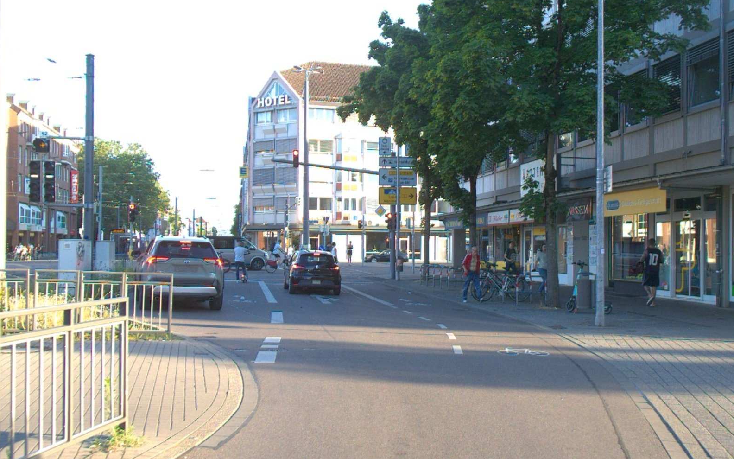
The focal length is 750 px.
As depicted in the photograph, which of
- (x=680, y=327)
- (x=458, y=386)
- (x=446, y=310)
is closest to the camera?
(x=458, y=386)

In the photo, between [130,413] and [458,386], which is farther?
[458,386]

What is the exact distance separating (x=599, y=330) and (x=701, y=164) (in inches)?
337

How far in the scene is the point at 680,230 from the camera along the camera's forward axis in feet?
73.6

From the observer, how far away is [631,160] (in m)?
23.8

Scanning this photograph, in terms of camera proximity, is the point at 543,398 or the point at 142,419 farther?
the point at 543,398

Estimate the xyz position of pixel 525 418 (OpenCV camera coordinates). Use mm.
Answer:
(1399, 1590, 6529)

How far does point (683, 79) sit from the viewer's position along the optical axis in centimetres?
2102

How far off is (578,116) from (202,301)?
9.50 meters

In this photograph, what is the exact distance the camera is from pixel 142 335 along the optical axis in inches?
458

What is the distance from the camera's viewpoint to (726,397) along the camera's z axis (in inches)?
296

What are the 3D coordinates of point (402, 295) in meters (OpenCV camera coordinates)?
(1.24, 2.18, 25.77)

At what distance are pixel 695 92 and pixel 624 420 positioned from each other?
16823 millimetres

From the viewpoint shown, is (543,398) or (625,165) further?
(625,165)

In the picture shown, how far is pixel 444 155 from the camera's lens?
25902 mm

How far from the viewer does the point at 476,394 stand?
754 cm

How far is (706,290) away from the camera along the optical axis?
2274 centimetres

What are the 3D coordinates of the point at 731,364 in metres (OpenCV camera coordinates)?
(4.89, 1.72, 9.82)

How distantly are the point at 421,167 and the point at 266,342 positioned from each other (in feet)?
73.6

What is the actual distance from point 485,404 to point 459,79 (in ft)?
37.7

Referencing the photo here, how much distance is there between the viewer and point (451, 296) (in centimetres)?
2438

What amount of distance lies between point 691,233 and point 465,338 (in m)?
13.0

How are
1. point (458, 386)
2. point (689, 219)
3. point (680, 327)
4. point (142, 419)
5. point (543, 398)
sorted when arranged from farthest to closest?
point (689, 219), point (680, 327), point (458, 386), point (543, 398), point (142, 419)
